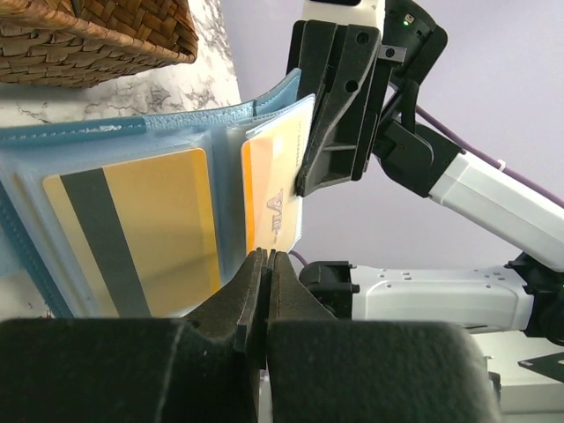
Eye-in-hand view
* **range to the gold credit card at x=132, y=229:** 12.9 cm
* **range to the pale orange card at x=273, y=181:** 16.2 cm
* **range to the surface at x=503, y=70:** 57.7 cm
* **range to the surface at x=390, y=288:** 39.1 cm
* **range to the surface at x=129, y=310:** 14.4 cm
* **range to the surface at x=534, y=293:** 36.7 cm
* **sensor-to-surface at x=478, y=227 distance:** 67.5 cm
